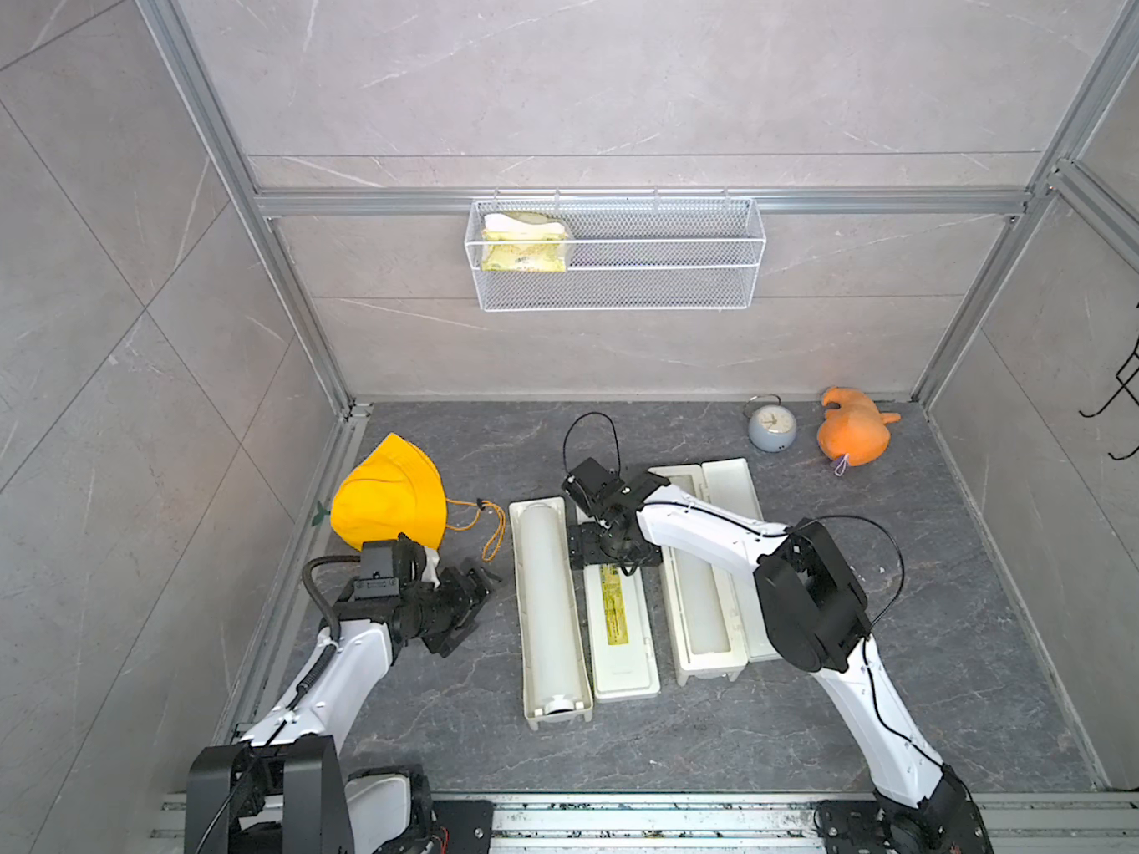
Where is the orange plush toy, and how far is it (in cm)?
(856, 430), 107.7 cm
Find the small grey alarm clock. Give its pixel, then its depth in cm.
(771, 426), 113.2 cm
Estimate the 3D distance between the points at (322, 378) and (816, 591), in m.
1.000
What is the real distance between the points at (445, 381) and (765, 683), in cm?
81.7
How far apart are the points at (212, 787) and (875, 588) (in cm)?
89.2
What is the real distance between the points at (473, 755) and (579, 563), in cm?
29.3
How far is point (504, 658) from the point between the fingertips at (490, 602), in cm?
9.2
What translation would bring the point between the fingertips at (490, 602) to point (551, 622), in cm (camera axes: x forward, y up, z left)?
-0.5, -2.8, -8.7
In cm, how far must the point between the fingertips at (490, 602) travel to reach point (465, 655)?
9.8
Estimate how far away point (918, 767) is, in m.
0.638
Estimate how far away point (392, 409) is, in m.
1.220
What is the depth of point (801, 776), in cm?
79.8
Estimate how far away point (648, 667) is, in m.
0.859
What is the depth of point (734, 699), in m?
0.857
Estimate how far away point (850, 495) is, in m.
1.086
